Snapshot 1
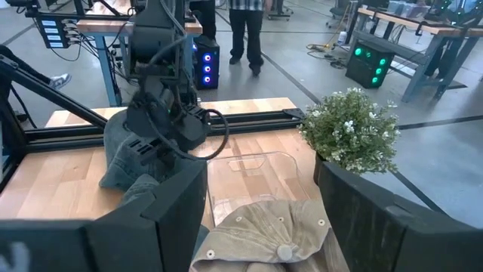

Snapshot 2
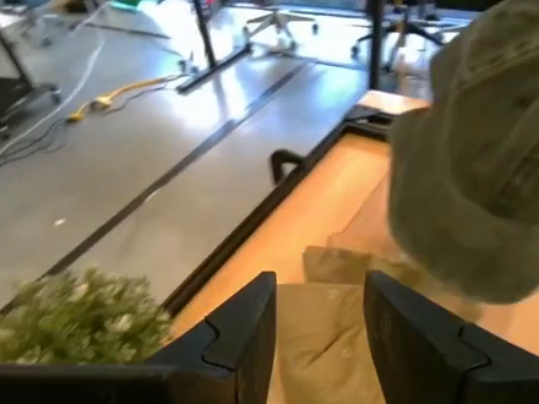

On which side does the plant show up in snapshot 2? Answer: left
